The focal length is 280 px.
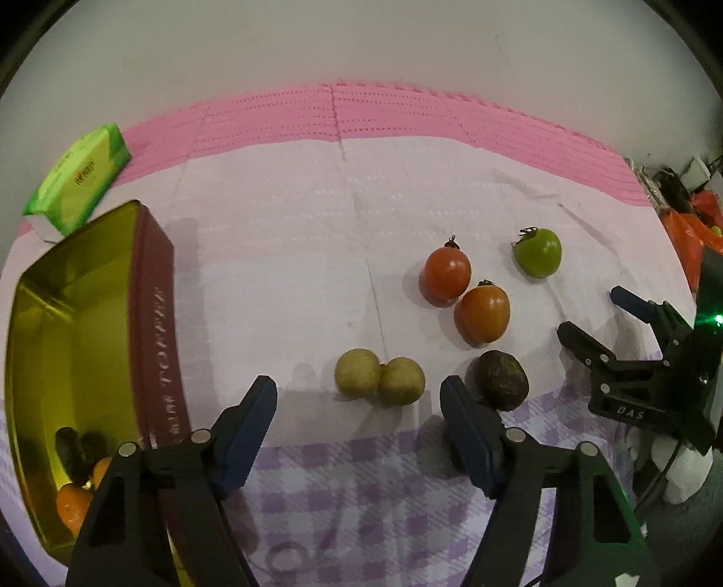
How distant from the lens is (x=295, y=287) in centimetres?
16.8

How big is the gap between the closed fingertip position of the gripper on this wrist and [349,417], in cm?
2.7

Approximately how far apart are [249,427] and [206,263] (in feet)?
0.431

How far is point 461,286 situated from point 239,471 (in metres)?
0.144

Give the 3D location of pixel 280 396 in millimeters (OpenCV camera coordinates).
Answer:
(-43, 48, 142)

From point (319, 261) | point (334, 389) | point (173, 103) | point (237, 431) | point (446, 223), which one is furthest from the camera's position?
point (173, 103)

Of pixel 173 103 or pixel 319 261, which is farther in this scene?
pixel 173 103

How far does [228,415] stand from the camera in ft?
0.268

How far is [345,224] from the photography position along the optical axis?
7.45 inches

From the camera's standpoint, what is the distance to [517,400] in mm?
129

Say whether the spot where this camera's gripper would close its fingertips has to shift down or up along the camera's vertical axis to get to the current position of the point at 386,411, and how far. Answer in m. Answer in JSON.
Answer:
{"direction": "down", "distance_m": 0.022}

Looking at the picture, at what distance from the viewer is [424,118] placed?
263 millimetres

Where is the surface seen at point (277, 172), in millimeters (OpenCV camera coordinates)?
(-69, -113, 206)

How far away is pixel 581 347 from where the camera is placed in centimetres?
14.7

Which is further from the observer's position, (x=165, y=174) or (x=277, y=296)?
(x=165, y=174)

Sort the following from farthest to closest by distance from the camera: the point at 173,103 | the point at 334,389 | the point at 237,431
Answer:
the point at 173,103 > the point at 334,389 > the point at 237,431

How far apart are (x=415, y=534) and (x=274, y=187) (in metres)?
0.257

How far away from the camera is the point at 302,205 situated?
0.193 m

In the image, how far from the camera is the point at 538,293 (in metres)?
0.182

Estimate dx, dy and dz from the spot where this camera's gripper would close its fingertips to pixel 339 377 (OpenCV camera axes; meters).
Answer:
(-0.010, 0.000, 0.003)

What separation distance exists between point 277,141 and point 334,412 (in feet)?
0.786

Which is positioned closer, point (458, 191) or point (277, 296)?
point (277, 296)

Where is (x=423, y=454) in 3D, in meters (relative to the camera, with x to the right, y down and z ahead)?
(0.035, 0.081, 0.136)

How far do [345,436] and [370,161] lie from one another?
0.211 m

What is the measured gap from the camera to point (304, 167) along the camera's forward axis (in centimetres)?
21.0

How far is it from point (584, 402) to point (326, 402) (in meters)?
0.185

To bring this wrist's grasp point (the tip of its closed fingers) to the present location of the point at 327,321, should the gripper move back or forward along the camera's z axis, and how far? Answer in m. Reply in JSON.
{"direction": "forward", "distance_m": 0.031}
